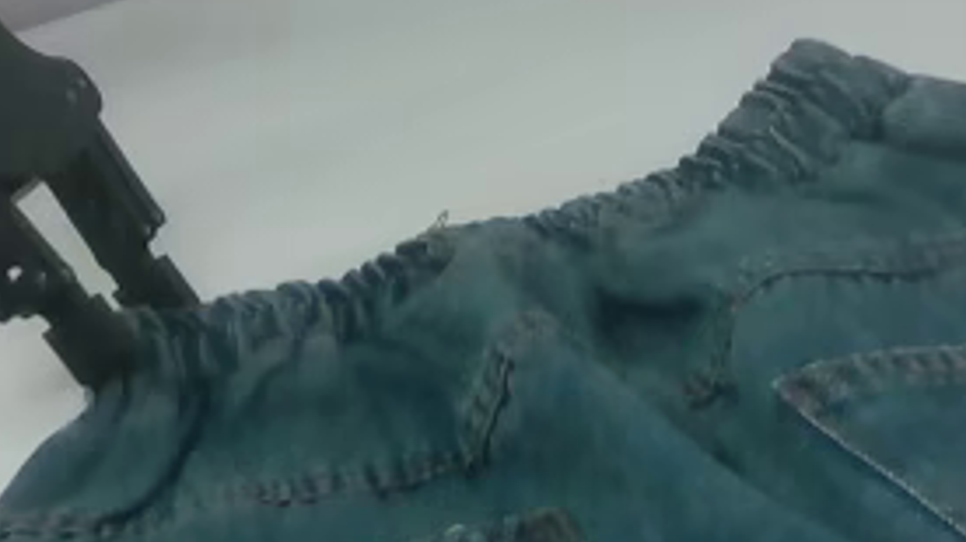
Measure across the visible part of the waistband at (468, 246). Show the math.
Physical size ≈ 22.9 cm
Edges: (151, 376), (897, 73)
Apparent size = √((897 − 151)² + (376 − 73)²) = 805 px
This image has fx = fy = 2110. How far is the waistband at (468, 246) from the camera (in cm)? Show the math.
Depth = focal length × physical size / apparent size = 2110 × 22.9 / 805 = 60.0 cm
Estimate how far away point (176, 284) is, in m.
0.615
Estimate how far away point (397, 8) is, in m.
0.820
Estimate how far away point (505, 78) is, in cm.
73.8
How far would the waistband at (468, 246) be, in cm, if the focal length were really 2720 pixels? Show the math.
Depth = focal length × physical size / apparent size = 2720 × 22.9 / 805 = 77.4 cm
